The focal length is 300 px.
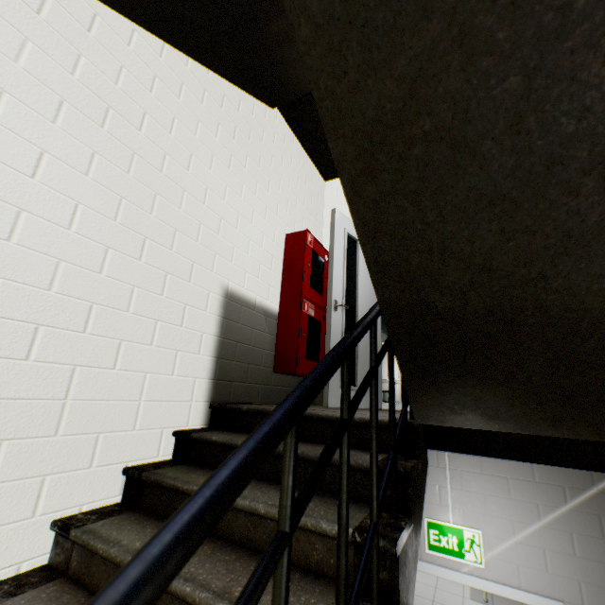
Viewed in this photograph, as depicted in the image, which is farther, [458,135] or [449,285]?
[449,285]

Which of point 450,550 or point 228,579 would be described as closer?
point 228,579

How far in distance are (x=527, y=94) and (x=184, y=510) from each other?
2.93 feet

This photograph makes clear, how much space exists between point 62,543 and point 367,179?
77.6 inches

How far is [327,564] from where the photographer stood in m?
1.11

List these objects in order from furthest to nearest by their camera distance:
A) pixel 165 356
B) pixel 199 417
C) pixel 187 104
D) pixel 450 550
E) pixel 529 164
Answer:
pixel 450 550 → pixel 187 104 → pixel 199 417 → pixel 165 356 → pixel 529 164

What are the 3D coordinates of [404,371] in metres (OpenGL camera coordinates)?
(0.43, -0.30, -1.29)

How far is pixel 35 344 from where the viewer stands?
4.60 feet

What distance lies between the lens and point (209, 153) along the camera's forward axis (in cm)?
253

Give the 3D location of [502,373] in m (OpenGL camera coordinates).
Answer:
(0.74, -0.26, -1.12)

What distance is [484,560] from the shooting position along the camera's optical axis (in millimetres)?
2684

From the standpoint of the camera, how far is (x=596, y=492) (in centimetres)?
248

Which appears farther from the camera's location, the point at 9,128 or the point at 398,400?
the point at 398,400

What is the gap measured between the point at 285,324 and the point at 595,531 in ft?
10.1

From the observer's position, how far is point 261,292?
3.03 meters

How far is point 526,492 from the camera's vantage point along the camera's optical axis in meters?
2.68

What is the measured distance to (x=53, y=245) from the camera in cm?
150

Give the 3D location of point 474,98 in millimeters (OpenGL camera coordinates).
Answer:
(344, 409, -607)

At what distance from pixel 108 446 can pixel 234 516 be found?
2.74 ft

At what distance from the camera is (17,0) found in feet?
4.76

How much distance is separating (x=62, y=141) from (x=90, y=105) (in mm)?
311

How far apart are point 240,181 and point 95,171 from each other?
137 centimetres

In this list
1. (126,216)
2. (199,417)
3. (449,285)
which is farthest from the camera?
(199,417)
